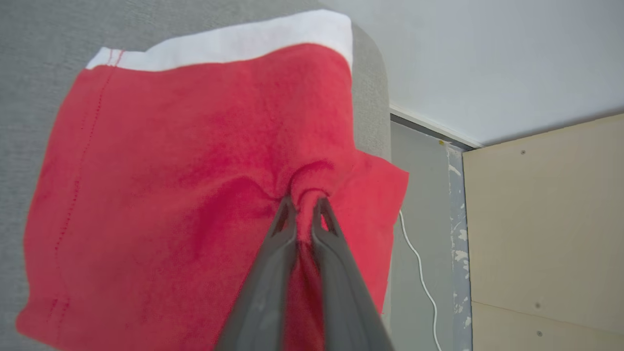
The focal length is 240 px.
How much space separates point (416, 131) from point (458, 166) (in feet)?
0.862

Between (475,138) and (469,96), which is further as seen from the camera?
(475,138)

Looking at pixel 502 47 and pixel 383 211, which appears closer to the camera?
pixel 383 211

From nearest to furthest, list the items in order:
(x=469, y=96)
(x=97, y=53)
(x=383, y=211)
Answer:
(x=97, y=53) → (x=383, y=211) → (x=469, y=96)

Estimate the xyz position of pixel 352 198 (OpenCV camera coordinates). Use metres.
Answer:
(0.038, 0.021, 0.220)

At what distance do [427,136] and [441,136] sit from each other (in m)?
0.046

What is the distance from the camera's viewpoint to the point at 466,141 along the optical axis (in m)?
0.877

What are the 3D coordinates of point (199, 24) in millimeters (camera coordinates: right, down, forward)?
(-96, -130, 213)

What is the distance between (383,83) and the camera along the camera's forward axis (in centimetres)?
35.0

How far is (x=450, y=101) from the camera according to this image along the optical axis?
0.680 metres

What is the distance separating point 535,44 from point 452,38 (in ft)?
0.560

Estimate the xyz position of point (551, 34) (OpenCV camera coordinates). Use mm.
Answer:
(464, -276, 455)

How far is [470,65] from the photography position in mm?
552

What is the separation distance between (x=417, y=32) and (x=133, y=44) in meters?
0.501

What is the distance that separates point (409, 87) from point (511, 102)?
0.292 metres

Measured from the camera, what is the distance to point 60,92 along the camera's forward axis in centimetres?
15.4

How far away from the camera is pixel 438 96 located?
665mm

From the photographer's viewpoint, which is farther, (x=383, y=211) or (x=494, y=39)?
(x=494, y=39)

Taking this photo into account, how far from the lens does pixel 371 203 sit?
0.238 m

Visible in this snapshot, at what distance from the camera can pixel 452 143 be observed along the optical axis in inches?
36.48

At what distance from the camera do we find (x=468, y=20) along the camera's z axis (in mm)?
458

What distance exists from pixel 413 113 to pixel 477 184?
41.2 centimetres

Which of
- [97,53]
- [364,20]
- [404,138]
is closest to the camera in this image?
[97,53]
